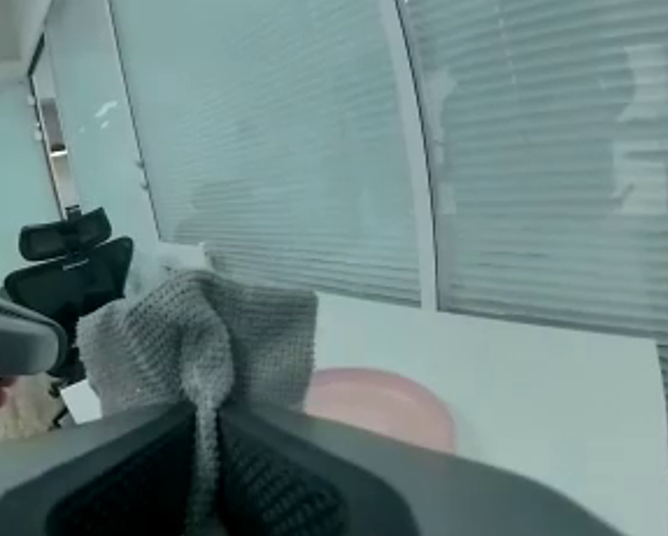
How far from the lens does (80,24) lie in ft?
3.728

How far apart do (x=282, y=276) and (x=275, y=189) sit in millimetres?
240

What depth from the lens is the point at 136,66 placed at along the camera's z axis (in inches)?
39.51

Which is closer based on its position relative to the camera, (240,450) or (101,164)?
(240,450)

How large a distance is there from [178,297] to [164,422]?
3.8 cm

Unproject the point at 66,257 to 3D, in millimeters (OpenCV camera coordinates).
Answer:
(-873, -11, 943)

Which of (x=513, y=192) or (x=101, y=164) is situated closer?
(x=513, y=192)

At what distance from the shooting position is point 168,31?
0.857 meters

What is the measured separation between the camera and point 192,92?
898mm

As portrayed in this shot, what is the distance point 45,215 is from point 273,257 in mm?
2508

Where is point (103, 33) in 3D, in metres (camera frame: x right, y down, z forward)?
(-0.909, -0.987, 1.049)

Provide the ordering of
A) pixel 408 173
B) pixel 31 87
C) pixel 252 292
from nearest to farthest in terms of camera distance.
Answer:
1. pixel 252 292
2. pixel 408 173
3. pixel 31 87

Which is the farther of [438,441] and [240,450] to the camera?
[438,441]

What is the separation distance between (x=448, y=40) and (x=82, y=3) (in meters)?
1.665

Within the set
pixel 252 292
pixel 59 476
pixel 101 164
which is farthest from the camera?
pixel 101 164

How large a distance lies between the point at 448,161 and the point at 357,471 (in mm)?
624

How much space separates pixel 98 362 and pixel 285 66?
0.780 metres

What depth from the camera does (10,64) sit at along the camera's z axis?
1756 mm

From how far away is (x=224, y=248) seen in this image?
1.063m

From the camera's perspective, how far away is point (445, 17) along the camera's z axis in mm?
521

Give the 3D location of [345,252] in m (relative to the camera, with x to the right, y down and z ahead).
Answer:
(0.027, -0.034, 0.819)

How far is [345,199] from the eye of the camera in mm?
767

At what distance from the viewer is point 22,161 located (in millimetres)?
1986
